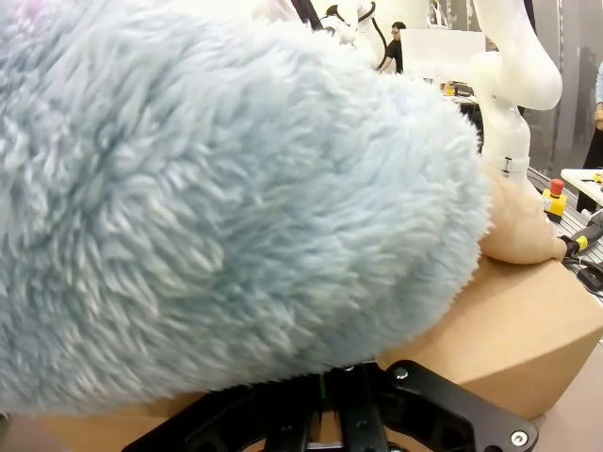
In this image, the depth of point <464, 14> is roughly 3.5 m.
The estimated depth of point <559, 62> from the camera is 2.3 m.
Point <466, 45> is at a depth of 1.8 m.
